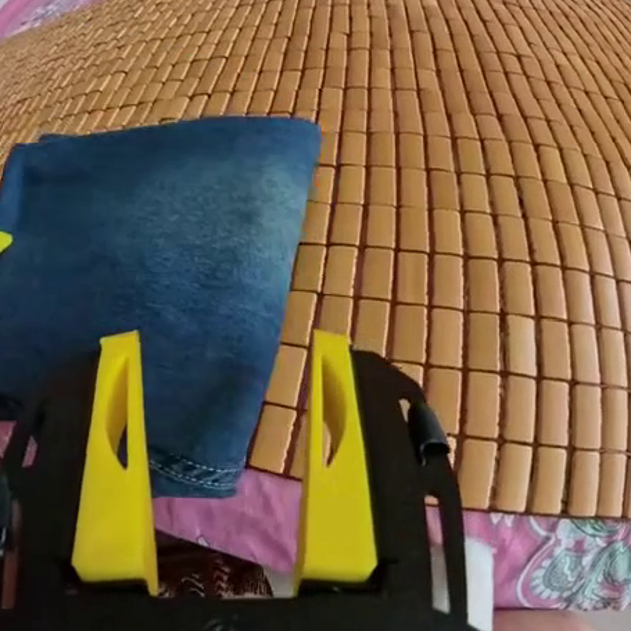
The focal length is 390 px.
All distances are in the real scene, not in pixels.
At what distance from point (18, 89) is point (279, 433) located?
2.596 ft

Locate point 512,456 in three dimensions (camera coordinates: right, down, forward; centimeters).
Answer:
(13.1, 8.7, 23.0)

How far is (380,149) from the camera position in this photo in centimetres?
34.2

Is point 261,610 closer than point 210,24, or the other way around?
point 261,610

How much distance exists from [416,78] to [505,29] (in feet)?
0.659

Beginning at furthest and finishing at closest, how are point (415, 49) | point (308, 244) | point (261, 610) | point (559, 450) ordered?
point (415, 49) → point (308, 244) → point (559, 450) → point (261, 610)

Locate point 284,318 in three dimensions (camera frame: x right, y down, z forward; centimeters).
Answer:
(-2.2, 0.2, 28.3)

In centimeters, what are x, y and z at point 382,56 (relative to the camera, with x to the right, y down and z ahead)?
(9.2, -30.5, 41.0)

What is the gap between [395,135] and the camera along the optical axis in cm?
35.1

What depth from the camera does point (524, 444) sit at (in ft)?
0.766

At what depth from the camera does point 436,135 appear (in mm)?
347

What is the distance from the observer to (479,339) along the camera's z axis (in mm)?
265

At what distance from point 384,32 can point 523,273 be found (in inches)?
14.43

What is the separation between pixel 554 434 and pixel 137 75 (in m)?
0.623

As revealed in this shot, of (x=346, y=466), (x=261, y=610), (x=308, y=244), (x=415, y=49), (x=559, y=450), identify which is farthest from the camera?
(x=415, y=49)

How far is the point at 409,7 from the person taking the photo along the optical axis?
46.1 centimetres

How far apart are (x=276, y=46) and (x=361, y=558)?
0.548 metres

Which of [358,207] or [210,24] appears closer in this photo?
[358,207]

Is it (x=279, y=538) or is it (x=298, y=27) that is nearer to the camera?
(x=279, y=538)

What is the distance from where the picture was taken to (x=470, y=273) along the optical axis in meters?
0.285

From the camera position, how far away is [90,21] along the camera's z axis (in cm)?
60.4

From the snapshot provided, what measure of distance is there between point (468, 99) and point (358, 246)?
230 millimetres

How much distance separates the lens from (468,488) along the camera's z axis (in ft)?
0.733
